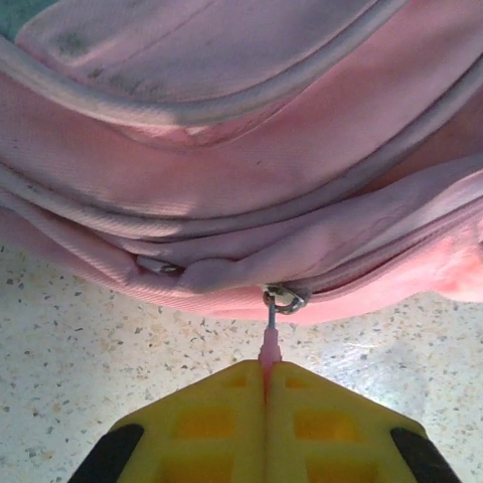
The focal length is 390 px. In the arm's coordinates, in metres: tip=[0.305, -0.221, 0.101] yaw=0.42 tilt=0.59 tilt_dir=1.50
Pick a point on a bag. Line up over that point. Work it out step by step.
Bag: pixel (202, 155)
Going straight down, the gripper lands at: (206, 323)
Gap right in the image ~ -0.010 m
Gap up in the image ~ 0.063 m
Image right, in the arm's axes = (cos(yaw), sin(yaw)) = (cos(0.42), sin(0.42)) = (0.913, 0.408)
Image up, in the arm's axes = (-sin(yaw), cos(yaw)) = (-0.408, 0.913)
Move = gap right * image right + gap up * image up = -0.010 * (0.913, 0.408) + 0.063 * (-0.408, 0.913) = (-0.035, 0.053) m
New position = tip + move = (0.305, -0.221) + (-0.035, 0.053) = (0.270, -0.168) m
Distance to move = sqrt((-0.035)**2 + 0.053**2) = 0.064 m
Already lined up (within 0.02 m)? 0.064 >= 0.02, so no
